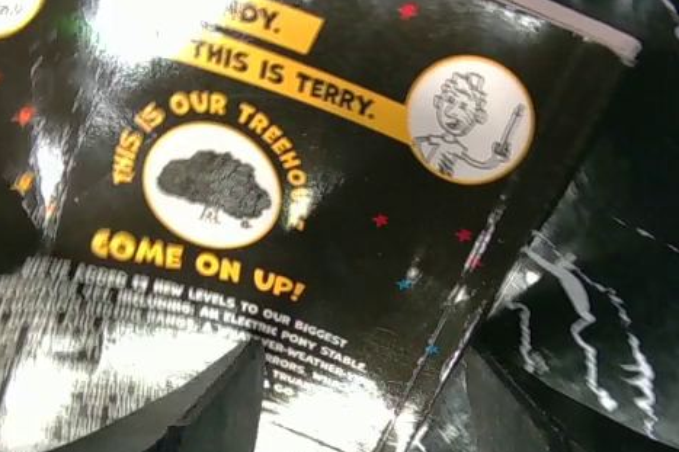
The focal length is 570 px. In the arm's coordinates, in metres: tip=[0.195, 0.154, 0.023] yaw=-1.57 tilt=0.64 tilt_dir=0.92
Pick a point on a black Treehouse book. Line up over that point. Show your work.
Black Treehouse book: pixel (263, 189)
Where the gripper would land: (363, 356)
Gap right in the picture ≈ -0.014 m
Gap up in the picture ≈ 0.048 m
Picture right, in the arm's axes = (cos(yaw), sin(yaw)) = (cos(-1.57), sin(-1.57)) = (0.001, -1.000)
Picture up, in the arm's axes = (-sin(yaw), cos(yaw)) = (1.000, 0.001)
Move = gap right × picture right + gap up × picture up = -0.014 × (0.001, -1.000) + 0.048 × (1.000, 0.001) = (0.048, 0.014) m
Goal = tip + move = (0.195, 0.154) + (0.048, 0.014) = (0.243, 0.168) m
Length of the move = √(0.048² + 0.014²) = 0.050 m
Already lined up (within 0.02 m)? 0.050 ≥ 0.02, so no
